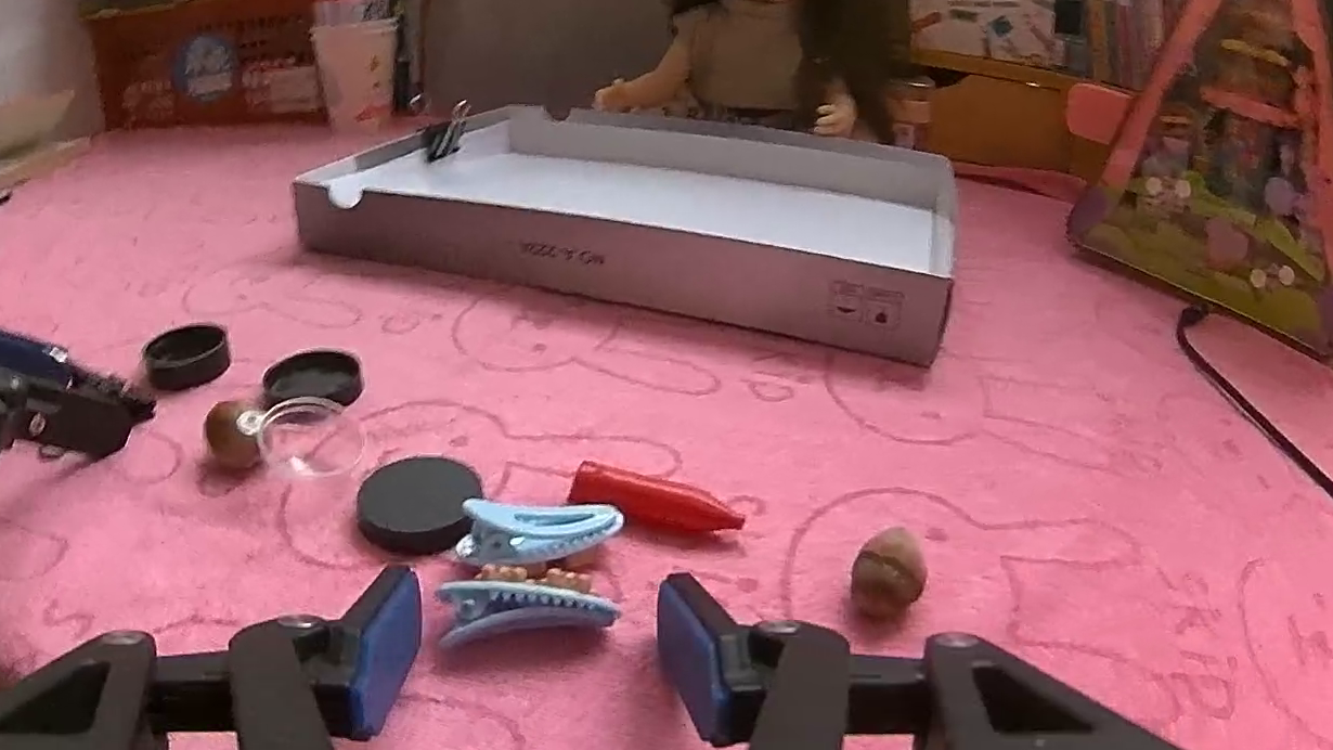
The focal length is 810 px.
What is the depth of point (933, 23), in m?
0.519
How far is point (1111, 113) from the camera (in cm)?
37.3
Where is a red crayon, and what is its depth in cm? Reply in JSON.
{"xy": [656, 498], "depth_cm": 20.2}
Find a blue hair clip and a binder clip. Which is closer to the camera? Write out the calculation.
Blue hair clip: pixel (527, 609), depth ≈ 16.6 cm
Binder clip: pixel (444, 137), depth ≈ 48.1 cm
Depths: 16.6 < 48.1
Closer to the camera: blue hair clip
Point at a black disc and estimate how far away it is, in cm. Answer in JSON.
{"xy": [418, 503], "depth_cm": 20.4}
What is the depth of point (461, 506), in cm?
20.2
